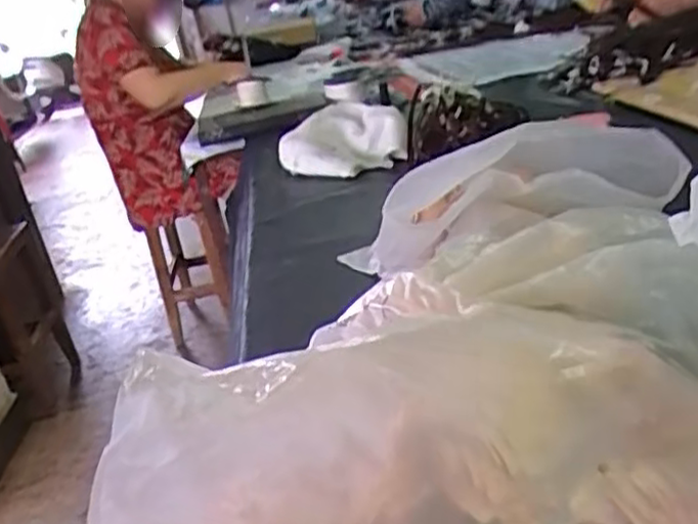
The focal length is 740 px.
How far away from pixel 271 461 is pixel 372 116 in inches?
36.50

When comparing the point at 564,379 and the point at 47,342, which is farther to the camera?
the point at 47,342

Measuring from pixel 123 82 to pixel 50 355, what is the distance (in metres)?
0.953

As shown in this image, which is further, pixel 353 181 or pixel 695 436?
pixel 353 181

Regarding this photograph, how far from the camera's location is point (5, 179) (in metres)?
2.547

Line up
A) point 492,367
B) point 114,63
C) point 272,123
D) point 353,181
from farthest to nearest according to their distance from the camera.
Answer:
point 114,63 > point 272,123 > point 353,181 > point 492,367

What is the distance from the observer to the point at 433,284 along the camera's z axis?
50.3 cm

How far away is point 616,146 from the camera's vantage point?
590 millimetres

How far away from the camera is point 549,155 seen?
24.88 inches

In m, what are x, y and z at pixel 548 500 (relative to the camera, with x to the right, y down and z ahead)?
(0.088, 0.105, 0.325)

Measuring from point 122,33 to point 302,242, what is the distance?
1114 millimetres

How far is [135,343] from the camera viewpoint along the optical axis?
8.414 feet

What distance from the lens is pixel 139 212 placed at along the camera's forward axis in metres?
2.121

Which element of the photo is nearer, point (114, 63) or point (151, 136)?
point (114, 63)

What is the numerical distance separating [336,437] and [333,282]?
58.3 cm

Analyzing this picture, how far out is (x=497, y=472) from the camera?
0.319m

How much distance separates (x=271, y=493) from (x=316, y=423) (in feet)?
0.127

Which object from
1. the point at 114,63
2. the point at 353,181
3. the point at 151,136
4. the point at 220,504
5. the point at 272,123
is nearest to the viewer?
the point at 220,504

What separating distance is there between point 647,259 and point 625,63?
2.936 feet

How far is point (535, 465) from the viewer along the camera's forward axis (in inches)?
12.90

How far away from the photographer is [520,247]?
50.3cm

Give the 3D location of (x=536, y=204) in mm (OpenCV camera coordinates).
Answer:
(157, -48, 614)

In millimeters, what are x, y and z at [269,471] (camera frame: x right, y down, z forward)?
(-34, 89, 312)
